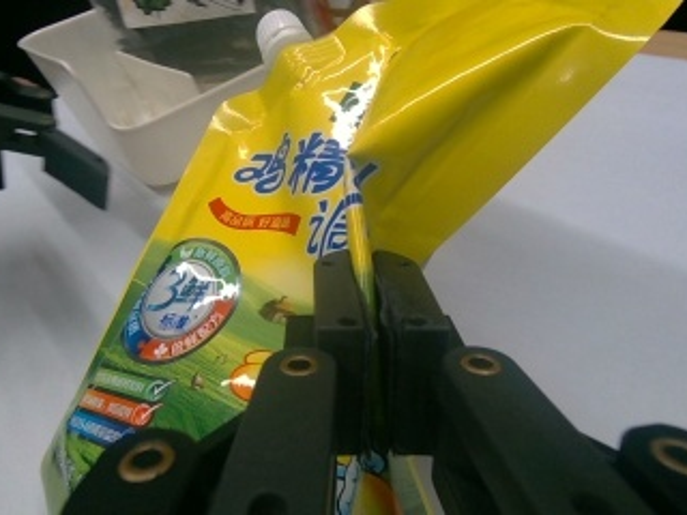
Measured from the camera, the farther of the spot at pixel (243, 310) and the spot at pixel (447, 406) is the spot at pixel (243, 310).
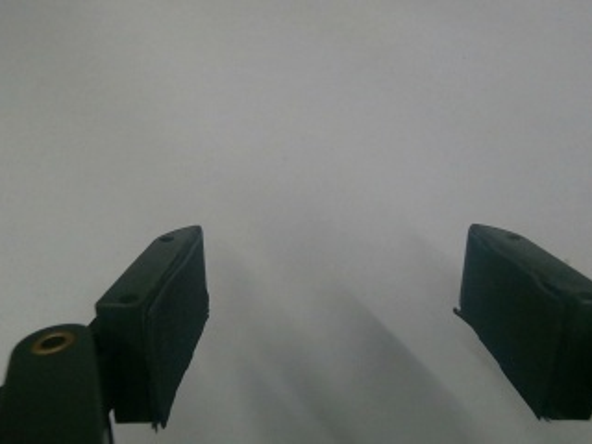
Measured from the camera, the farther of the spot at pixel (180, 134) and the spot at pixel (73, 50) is the spot at pixel (73, 50).
